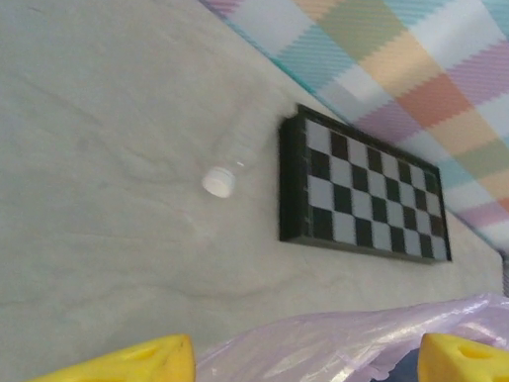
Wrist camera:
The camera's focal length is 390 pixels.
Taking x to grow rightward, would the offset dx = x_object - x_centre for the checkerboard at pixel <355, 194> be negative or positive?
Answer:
positive
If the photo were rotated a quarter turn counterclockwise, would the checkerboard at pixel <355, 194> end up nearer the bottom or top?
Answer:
top
